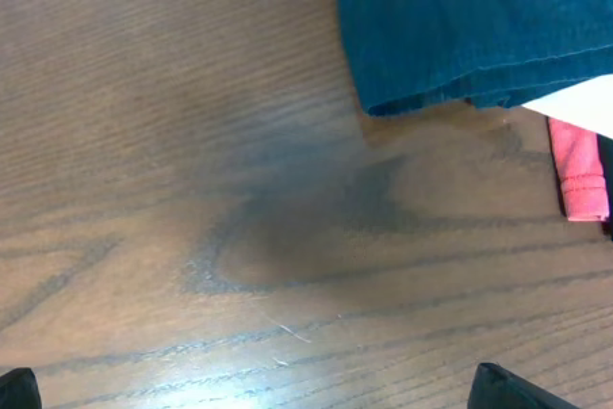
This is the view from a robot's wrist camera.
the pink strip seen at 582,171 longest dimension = 0.047 m
